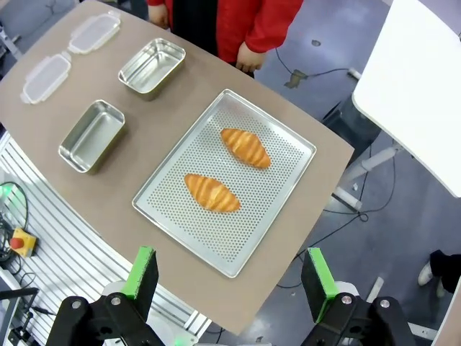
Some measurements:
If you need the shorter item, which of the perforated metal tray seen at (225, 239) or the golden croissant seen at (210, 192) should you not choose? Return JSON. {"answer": "the perforated metal tray"}
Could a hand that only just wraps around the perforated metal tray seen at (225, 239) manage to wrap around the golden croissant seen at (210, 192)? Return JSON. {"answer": "yes"}
